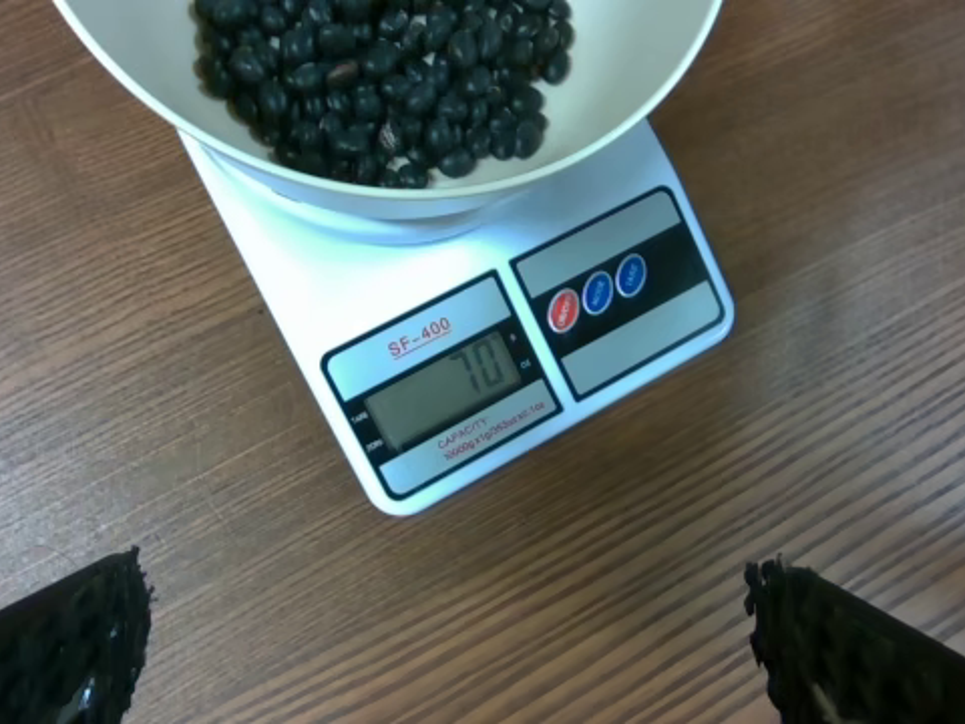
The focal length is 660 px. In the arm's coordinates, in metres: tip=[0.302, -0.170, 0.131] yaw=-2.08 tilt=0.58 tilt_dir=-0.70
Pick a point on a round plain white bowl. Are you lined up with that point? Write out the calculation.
Round plain white bowl: pixel (640, 37)
Where the gripper would land: (414, 504)
Error right in the image ~ 0.057 m
Error up in the image ~ 0.135 m
Image right, in the arm's axes = (cos(yaw), sin(yaw)) = (cos(-2.08), sin(-2.08)) = (-0.487, -0.873)
Image up, in the arm's axes = (-sin(yaw), cos(yaw)) = (0.873, -0.487)
Move = error right * image right + error up * image up = 0.057 * (-0.487, -0.873) + 0.135 * (0.873, -0.487) = (0.090, -0.116) m
Target = tip + move = (0.302, -0.170) + (0.090, -0.116) = (0.392, -0.286) m
Distance to move = sqrt(0.090**2 + (-0.116)**2) = 0.147 m
Lined up (within 0.02 m)? 0.147 >= 0.02, so no
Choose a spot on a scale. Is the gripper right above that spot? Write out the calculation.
Scale: pixel (471, 338)
Where the gripper would land: (414, 504)
Error right in the image ~ 0.018 m
Error up in the image ~ 0.057 m
Image right, in the arm's axes = (cos(yaw), sin(yaw)) = (cos(-2.08), sin(-2.08)) = (-0.487, -0.873)
Image up, in the arm's axes = (-sin(yaw), cos(yaw)) = (0.873, -0.487)
Move = error right * image right + error up * image up = 0.018 * (-0.487, -0.873) + 0.057 * (0.873, -0.487) = (0.041, -0.043) m
Target = tip + move = (0.302, -0.170) + (0.041, -0.043) = (0.343, -0.213) m
Distance to move = sqrt(0.041**2 + (-0.043)**2) = 0.059 m
Lined up (within 0.02 m)? 0.059 >= 0.02, so no
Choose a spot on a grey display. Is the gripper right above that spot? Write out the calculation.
Grey display: pixel (467, 381)
Where the gripper would land: (414, 504)
Error right in the image ~ 0.016 m
Error up in the image ~ 0.042 m
Image right, in the arm's axes = (cos(yaw), sin(yaw)) = (cos(-2.08), sin(-2.08)) = (-0.487, -0.873)
Image up, in the arm's axes = (-sin(yaw), cos(yaw)) = (0.873, -0.487)
Move = error right * image right + error up * image up = 0.016 * (-0.487, -0.873) + 0.042 * (0.873, -0.487) = (0.029, -0.034) m
Target = tip + move = (0.302, -0.170) + (0.029, -0.034) = (0.331, -0.204) m
Distance to move = sqrt(0.029**2 + (-0.034)**2) = 0.045 m
Lined up (within 0.02 m)? 0.045 >= 0.02, so no
